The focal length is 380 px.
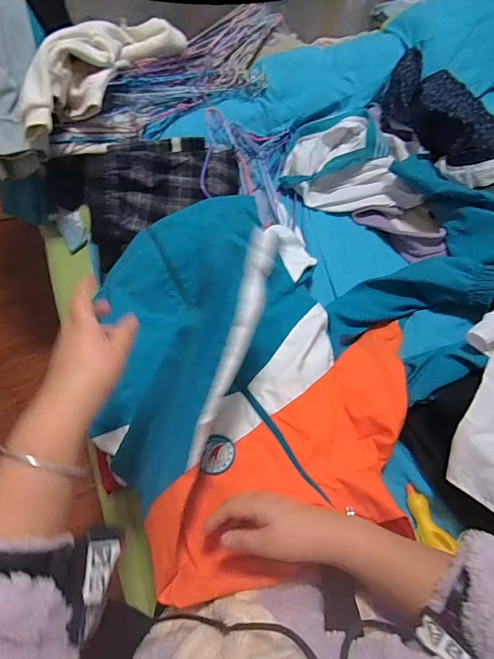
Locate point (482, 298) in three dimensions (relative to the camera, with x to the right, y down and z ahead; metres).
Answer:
(0.412, -0.054, 0.663)

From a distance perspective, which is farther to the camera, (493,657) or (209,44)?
(209,44)

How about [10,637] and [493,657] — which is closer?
[10,637]

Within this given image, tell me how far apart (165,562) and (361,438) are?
321mm

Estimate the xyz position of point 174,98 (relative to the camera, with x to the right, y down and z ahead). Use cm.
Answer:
(-17.2, -54.5, 89.6)

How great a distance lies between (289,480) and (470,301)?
1.486 ft

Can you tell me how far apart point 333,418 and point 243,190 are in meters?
0.480

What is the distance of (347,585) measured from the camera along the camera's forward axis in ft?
1.252

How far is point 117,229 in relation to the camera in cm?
66.6

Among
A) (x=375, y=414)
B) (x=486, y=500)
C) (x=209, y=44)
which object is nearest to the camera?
(x=486, y=500)

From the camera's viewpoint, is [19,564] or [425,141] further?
[425,141]

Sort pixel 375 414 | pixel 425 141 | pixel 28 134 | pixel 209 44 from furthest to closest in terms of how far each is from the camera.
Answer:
pixel 209 44 → pixel 425 141 → pixel 28 134 → pixel 375 414

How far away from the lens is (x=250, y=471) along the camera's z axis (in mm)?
494

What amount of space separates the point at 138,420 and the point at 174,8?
1.676 meters

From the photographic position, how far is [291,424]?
0.531 meters

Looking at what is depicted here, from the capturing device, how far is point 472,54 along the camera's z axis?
964mm

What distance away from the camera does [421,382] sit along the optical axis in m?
0.580

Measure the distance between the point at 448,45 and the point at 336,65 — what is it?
282 millimetres

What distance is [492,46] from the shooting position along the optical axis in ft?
3.168

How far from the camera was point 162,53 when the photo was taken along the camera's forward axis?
0.879m

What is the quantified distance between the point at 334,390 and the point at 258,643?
14.67 inches

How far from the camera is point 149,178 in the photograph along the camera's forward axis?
0.646 meters

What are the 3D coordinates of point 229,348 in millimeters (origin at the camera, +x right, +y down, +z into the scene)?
(-18, 20, 405)
